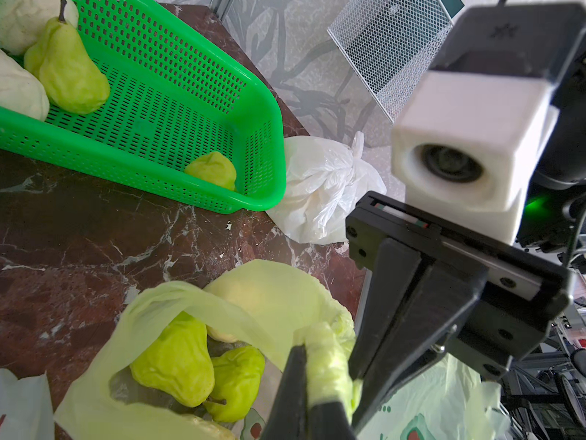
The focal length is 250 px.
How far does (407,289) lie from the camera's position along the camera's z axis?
10.9 cm

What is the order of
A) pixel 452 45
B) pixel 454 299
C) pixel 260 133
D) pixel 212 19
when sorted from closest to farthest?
pixel 452 45 < pixel 454 299 < pixel 260 133 < pixel 212 19

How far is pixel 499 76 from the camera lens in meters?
0.056

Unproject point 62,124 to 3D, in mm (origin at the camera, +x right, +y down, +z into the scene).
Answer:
(-277, -109, 317)

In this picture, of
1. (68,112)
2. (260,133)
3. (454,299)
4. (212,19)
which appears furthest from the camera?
(212,19)

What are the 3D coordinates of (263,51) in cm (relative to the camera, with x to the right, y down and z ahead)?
(-8.0, -44.8, 70.5)

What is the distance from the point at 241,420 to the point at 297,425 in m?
0.303

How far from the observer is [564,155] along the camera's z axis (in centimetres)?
11.7

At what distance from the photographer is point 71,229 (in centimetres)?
28.5

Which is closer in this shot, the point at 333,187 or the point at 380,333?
the point at 380,333

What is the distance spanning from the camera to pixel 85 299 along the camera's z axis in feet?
0.883

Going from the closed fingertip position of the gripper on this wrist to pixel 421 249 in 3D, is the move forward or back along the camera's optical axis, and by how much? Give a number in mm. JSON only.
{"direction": "forward", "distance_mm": 21}

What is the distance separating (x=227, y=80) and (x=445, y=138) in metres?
0.469

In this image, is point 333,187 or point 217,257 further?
point 333,187

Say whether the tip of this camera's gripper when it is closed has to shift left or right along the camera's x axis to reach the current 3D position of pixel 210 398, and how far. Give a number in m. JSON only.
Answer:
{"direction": "left", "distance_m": 0.095}

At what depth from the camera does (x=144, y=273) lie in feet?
1.019

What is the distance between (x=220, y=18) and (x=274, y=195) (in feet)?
1.931

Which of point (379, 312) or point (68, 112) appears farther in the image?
point (68, 112)

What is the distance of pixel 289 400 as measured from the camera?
0.068 m

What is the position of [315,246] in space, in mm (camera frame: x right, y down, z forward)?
(49, 53, 522)

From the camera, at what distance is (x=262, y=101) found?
0.463 meters

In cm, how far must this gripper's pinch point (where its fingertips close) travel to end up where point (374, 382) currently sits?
2.8

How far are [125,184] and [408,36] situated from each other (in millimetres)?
573

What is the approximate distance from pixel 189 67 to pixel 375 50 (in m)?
0.373

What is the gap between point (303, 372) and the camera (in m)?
0.078

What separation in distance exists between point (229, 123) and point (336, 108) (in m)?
0.348

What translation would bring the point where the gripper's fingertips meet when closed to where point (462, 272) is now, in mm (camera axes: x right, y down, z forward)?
(68, -28, 9)
